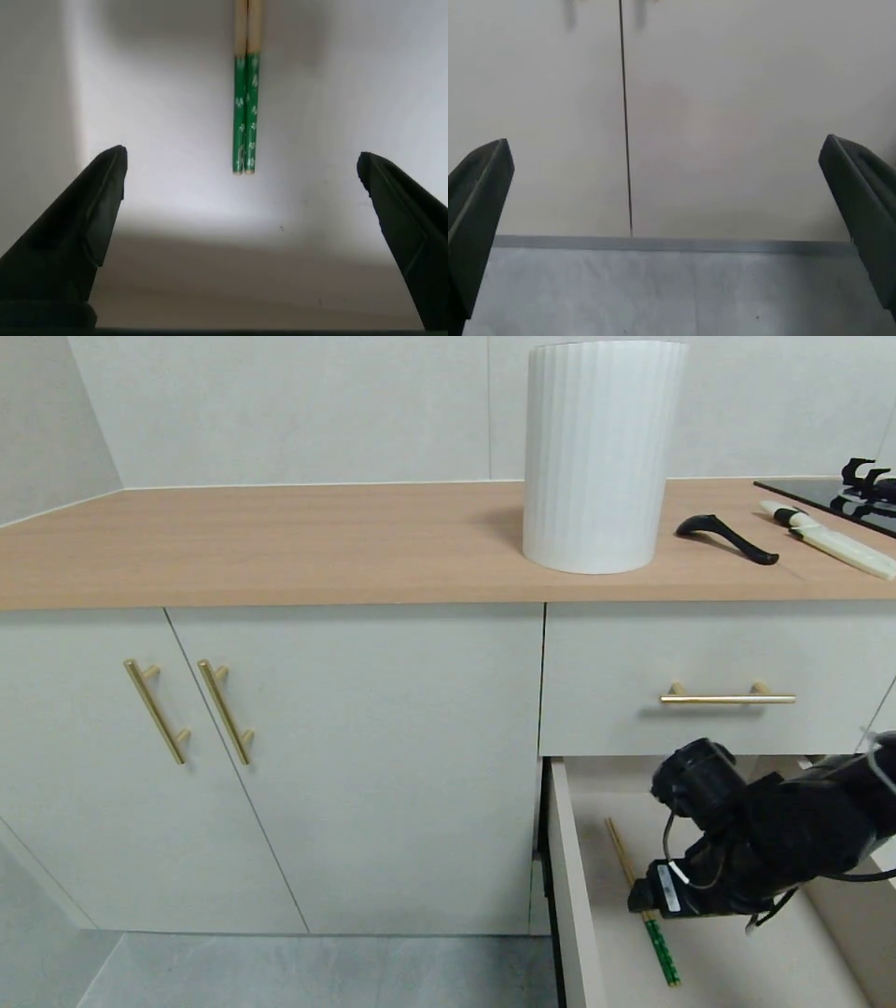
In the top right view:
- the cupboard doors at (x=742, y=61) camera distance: 520 millimeters
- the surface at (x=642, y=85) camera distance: 536 millimeters
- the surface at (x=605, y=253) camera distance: 833 millimeters
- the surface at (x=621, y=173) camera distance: 640 millimeters
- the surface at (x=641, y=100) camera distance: 553 millimeters
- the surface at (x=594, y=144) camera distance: 598 millimeters
